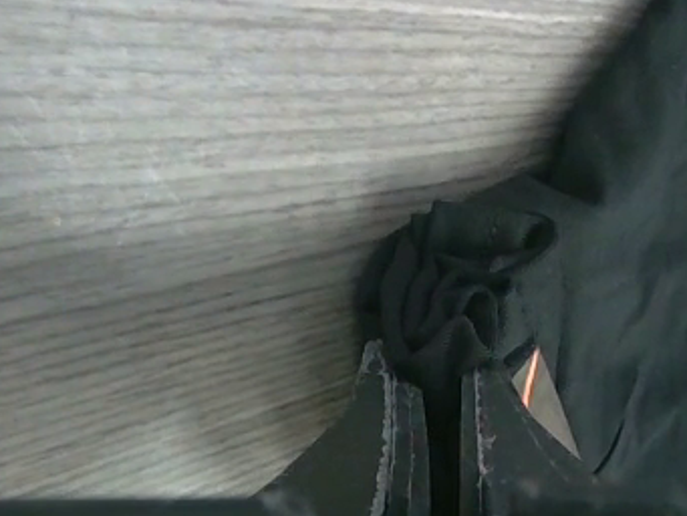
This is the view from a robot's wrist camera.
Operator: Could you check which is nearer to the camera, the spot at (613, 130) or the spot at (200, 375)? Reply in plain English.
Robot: Depth-wise, of the spot at (613, 130) and the spot at (200, 375), the nearer is the spot at (200, 375).
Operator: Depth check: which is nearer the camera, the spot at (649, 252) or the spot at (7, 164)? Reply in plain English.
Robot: For the spot at (649, 252) versus the spot at (7, 164), closer to the camera is the spot at (7, 164).
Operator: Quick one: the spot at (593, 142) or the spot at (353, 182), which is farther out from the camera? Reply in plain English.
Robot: Measured from the camera, the farther of the spot at (353, 182) and the spot at (593, 142) is the spot at (593, 142).
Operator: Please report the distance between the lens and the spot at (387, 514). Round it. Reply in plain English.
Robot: The spot at (387, 514) sits 3 in from the camera.
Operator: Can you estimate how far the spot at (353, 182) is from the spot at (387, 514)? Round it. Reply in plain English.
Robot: Going straight from the spot at (387, 514) to the spot at (353, 182) covers 4 in.
